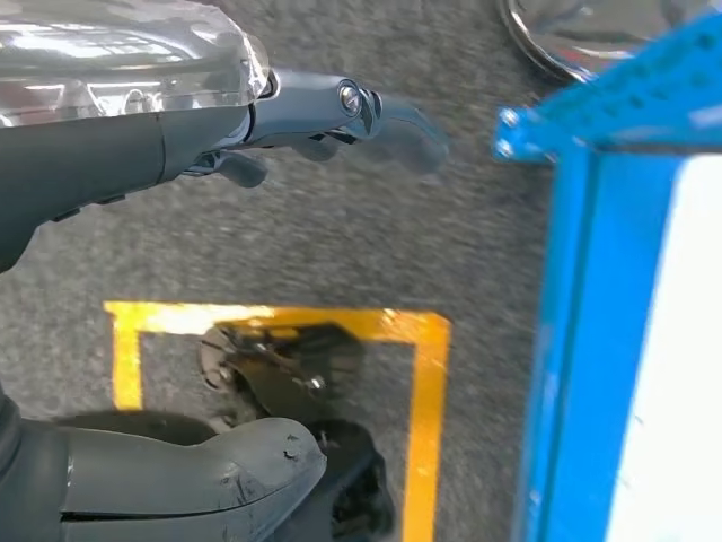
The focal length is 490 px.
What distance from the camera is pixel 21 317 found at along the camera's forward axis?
72.6 cm

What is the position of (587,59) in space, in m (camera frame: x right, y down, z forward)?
(0.303, -0.285, 0.685)

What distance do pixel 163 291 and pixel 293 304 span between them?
202 millimetres

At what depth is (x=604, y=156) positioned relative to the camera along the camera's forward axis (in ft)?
1.386

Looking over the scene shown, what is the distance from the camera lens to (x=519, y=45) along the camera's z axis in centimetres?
67.6

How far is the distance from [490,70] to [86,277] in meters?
0.664

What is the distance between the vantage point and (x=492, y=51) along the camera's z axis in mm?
682

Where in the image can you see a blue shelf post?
[575,338]

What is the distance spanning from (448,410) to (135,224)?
553mm

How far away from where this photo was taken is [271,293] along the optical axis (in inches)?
28.65

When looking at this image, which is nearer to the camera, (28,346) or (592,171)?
(592,171)

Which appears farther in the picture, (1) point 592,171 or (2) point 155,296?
(2) point 155,296

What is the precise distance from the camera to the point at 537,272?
0.729m

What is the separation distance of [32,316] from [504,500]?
0.803 metres

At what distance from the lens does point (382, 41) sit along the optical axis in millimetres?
677

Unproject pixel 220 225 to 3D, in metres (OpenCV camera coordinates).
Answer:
(-0.209, -0.068, 0.712)

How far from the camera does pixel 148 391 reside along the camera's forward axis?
748mm
